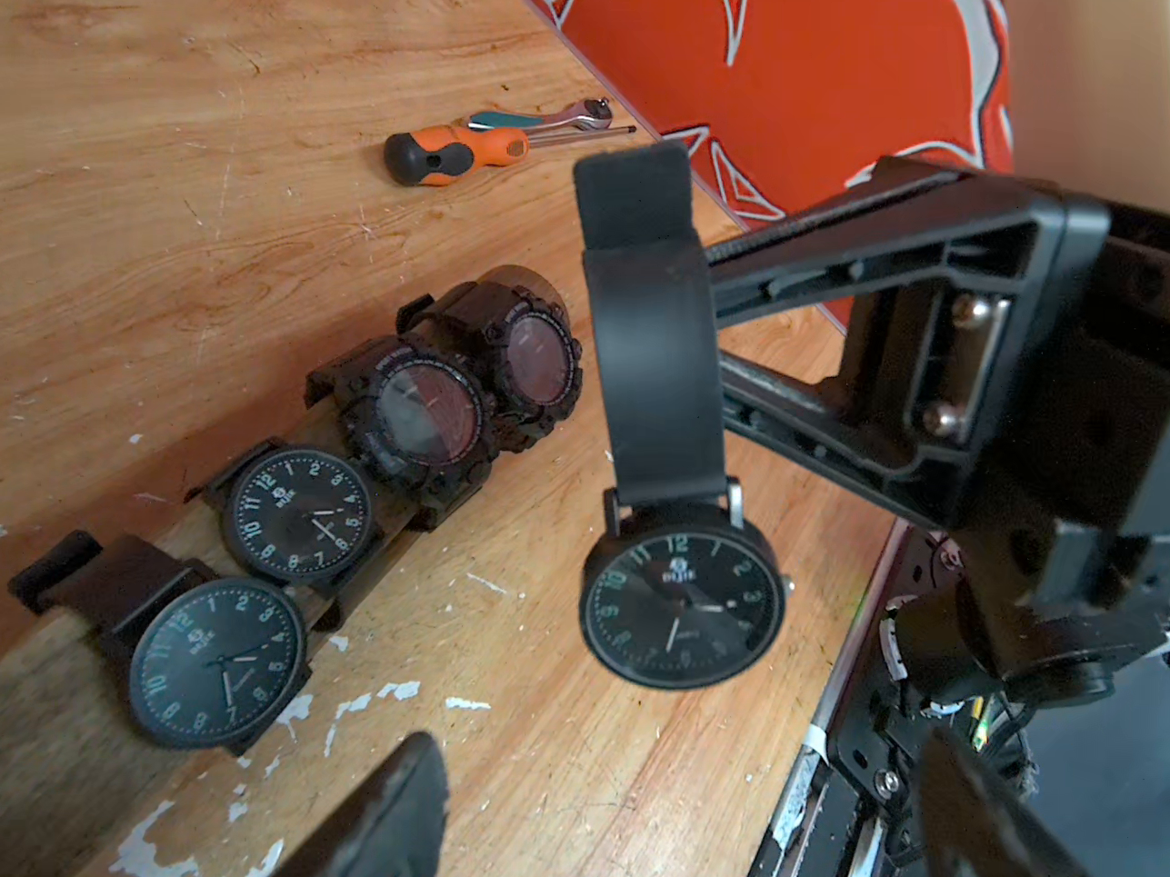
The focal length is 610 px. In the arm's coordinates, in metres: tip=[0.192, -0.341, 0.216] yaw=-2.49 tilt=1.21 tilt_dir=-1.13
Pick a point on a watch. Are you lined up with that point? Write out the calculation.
Watch: at (680, 607)
Spot straight below the gripper: (422, 867)
Gap right in the image ≈ 0.003 m
Gap up in the image ≈ 0.025 m
Image right, in the arm's axes = (cos(yaw), sin(yaw)) = (cos(-2.49), sin(-2.49)) = (-0.795, -0.606)
Image up, in the arm's axes = (-sin(yaw), cos(yaw)) = (0.606, -0.795)
Move = gap right * image right + gap up * image up = 0.003 * (-0.795, -0.606) + 0.025 * (0.606, -0.795) = (0.013, -0.022) m
New position = tip + move = (0.192, -0.341) + (0.013, -0.022) = (0.205, -0.363) m
Distance to move = sqrt(0.013^2 + (-0.022)^2) = 0.026 m
Lined up (within 0.02 m)? 0.026 >= 0.02, so no
